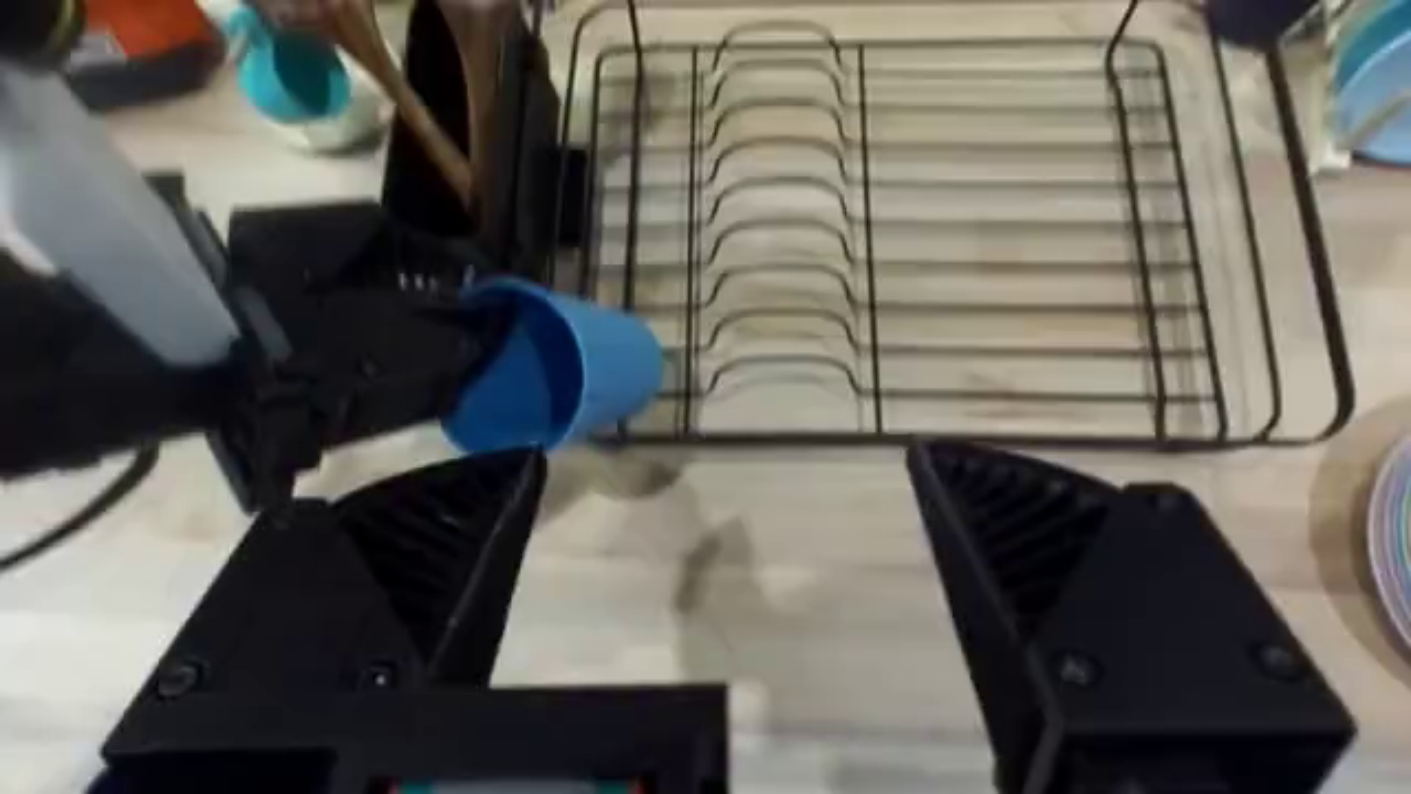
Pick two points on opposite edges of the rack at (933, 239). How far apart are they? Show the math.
Actual size ≈ 39.9 cm
Edge pixels: (586, 227), (1318, 223)
Size in pixels = √((1318 - 586)² + (227 - 223)²) = 732 px
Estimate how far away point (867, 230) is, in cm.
50.0
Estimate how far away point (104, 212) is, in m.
0.18
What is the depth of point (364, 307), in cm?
27.2
